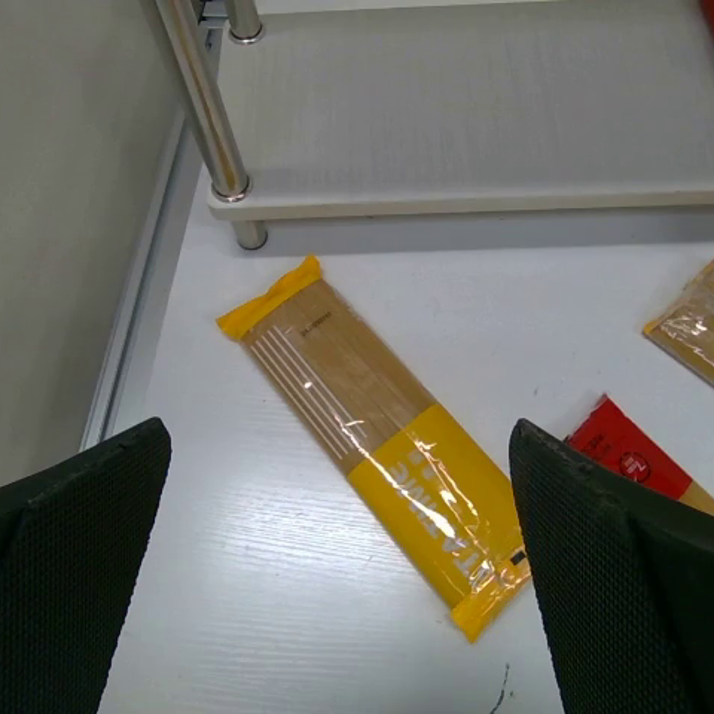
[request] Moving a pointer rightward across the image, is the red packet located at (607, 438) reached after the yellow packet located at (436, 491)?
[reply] yes
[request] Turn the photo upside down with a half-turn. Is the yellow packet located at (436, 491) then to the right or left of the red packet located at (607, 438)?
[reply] right
